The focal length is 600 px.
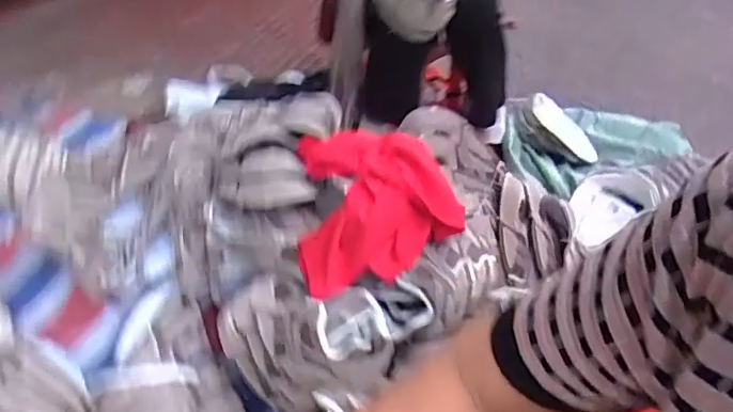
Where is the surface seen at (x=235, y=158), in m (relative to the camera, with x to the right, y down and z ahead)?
(-0.184, -0.067, 0.849)

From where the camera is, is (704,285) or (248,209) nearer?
(704,285)

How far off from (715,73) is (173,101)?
1643 mm

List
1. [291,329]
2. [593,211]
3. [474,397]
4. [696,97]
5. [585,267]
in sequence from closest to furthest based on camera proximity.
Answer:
1. [585,267]
2. [474,397]
3. [291,329]
4. [593,211]
5. [696,97]

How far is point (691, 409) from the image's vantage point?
249 mm

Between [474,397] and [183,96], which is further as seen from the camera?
[183,96]

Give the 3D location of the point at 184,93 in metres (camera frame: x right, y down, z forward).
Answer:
(-0.467, -0.289, 1.551)

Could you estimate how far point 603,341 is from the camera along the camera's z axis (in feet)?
0.95

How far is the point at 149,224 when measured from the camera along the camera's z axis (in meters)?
0.99

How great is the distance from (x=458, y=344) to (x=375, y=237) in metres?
0.40

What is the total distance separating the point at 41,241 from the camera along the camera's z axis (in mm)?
1041

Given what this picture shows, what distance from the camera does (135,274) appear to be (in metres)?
1.03

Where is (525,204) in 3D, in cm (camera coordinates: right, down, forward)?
(26.4, -0.3, 100.7)

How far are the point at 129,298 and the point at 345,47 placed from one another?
752 millimetres

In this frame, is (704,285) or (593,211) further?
(593,211)

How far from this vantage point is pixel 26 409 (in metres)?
0.76

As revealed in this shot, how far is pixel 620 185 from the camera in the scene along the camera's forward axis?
1.19m

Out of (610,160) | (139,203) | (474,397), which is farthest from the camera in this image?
(610,160)

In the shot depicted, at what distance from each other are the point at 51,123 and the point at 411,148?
1.31m

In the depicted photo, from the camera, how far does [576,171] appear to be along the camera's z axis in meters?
1.46

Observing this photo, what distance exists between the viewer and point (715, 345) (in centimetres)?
23.6

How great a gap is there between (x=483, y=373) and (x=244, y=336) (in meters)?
0.52

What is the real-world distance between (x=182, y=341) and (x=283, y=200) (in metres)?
0.26
